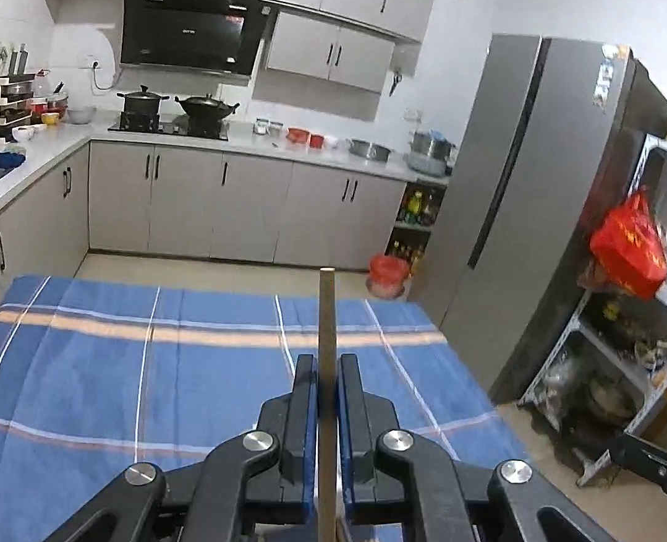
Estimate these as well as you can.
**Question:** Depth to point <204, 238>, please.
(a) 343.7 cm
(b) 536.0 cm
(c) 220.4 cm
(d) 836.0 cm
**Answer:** c

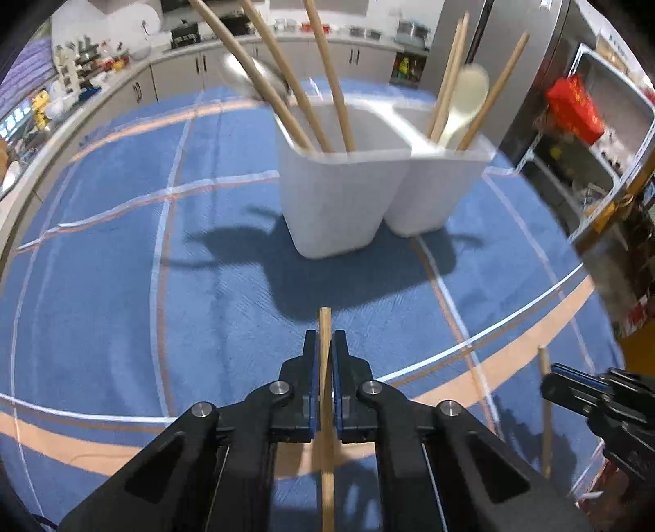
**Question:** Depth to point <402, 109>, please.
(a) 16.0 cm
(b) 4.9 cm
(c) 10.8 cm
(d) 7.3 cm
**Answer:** a

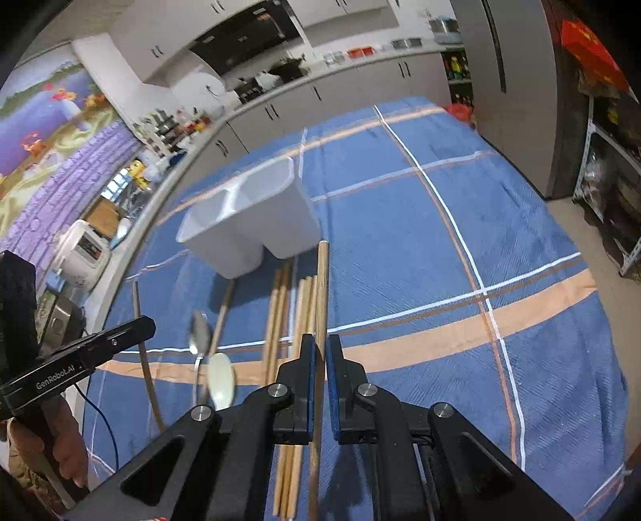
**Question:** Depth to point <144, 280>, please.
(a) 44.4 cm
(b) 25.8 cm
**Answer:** a

